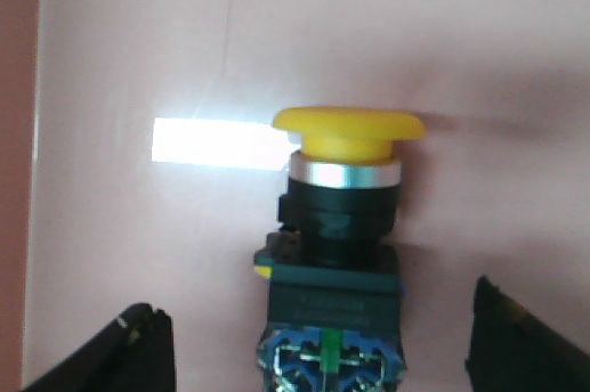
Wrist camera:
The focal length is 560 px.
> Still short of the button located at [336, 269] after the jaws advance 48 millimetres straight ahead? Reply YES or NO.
NO
